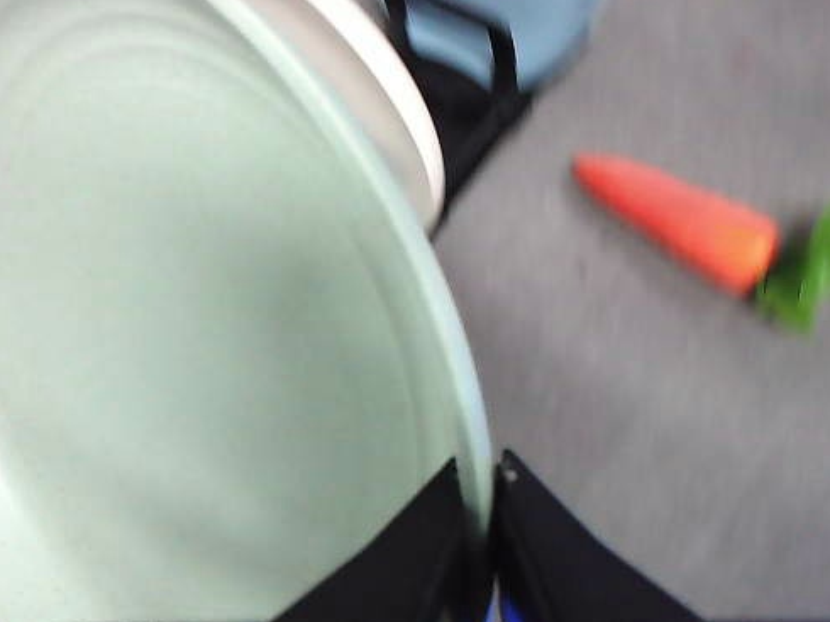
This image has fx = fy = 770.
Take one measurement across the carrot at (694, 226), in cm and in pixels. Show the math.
Physical span ≈ 13.7 cm
Opposite edges: (575, 167), (770, 265)
Span in pixels = √((770 − 575)² + (265 − 167)²) = 218 px
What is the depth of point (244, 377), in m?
0.172
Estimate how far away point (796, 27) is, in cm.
50.4
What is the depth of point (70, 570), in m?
0.209
